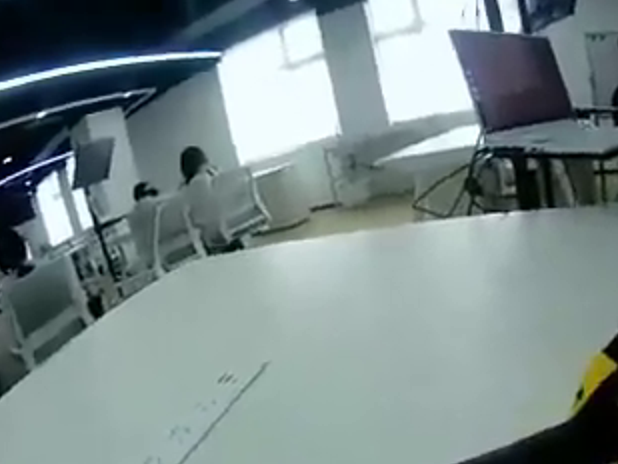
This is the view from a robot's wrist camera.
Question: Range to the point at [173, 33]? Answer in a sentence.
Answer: The point at [173, 33] appears at a camera distance of 4.42 m.

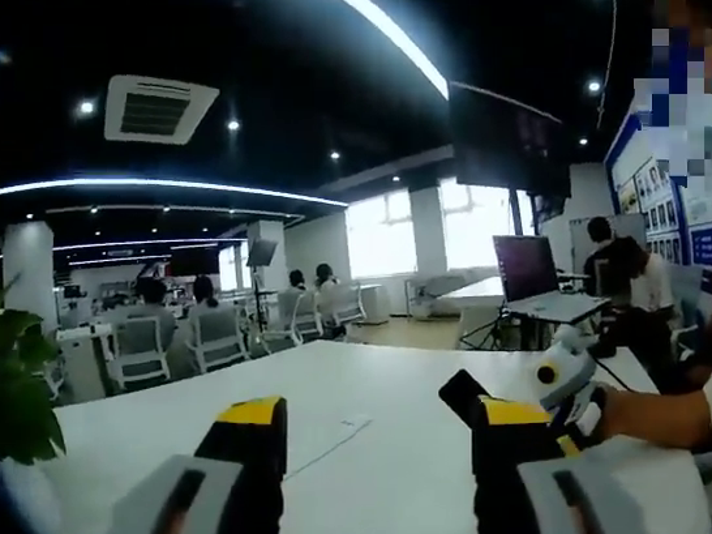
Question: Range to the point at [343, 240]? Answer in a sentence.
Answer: The point at [343, 240] appears at a camera distance of 5.83 m.

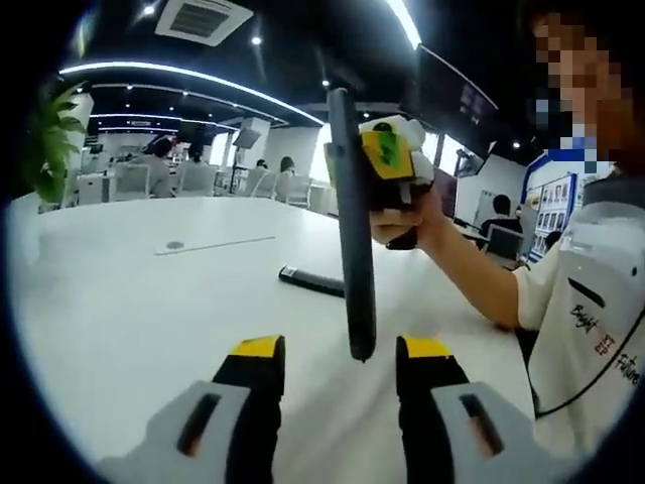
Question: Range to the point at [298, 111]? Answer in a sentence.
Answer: The point at [298, 111] appears at a camera distance of 4.54 m.

